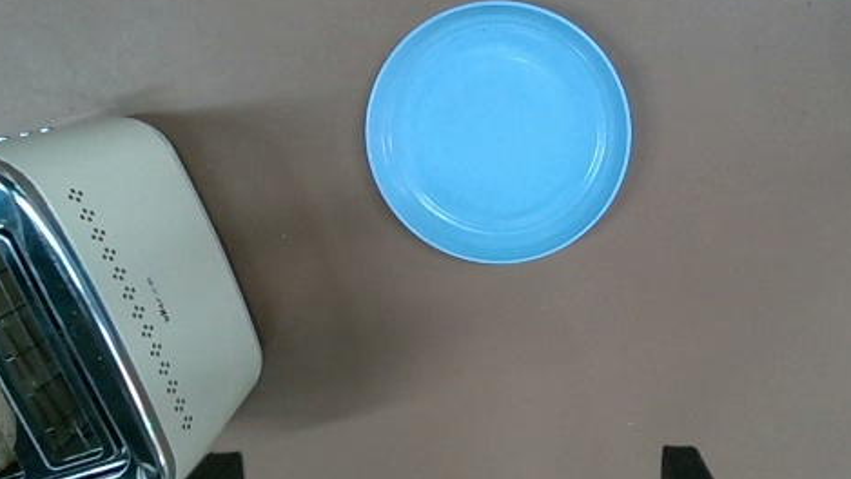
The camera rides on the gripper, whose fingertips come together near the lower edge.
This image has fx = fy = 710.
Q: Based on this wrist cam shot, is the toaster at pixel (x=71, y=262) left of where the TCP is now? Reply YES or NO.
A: YES
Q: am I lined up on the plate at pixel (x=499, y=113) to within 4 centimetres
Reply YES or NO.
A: NO
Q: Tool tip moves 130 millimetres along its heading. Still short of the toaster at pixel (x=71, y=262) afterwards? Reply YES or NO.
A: YES
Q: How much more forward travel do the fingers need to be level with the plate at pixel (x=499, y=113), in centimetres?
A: About 38.3 centimetres, forward only.
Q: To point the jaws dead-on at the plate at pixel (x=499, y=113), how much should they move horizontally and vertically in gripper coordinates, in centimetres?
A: You'd move 0.7 centimetres to the right and 9.4 centimetres up.
